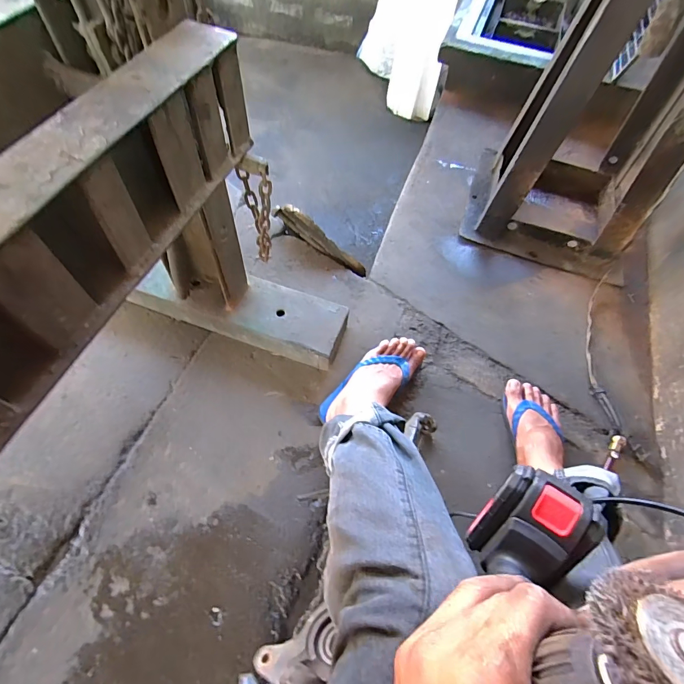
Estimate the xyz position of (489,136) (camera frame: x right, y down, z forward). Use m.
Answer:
(0.505, -0.707, 1.333)

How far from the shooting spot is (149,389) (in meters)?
0.77

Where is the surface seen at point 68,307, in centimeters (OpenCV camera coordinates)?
(-23.2, -2.9, 32.8)

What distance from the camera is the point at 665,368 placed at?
0.84 meters

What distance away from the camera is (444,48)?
1.42 meters

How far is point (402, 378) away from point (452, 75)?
1336 mm

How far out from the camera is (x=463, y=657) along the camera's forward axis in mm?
153

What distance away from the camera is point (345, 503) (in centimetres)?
41.6

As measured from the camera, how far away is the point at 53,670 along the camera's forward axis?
1.792ft

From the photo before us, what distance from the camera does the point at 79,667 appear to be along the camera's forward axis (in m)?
0.55

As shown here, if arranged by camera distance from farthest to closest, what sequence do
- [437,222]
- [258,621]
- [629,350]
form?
[437,222] → [629,350] → [258,621]

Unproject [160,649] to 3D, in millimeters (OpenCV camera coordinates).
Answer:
(-266, 451, 568)

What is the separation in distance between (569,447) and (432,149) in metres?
0.99

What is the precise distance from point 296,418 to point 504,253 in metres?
0.71

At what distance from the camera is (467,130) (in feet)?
4.40

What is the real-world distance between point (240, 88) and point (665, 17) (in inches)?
33.37

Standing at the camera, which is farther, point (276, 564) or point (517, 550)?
point (276, 564)

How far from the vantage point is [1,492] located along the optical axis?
2.167ft

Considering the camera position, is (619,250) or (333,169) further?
(333,169)

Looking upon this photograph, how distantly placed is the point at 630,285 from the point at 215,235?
1057 mm

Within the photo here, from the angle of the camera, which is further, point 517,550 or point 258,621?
point 258,621

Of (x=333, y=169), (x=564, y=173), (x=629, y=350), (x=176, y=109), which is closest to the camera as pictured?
(x=176, y=109)

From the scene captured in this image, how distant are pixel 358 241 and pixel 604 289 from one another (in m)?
1.41
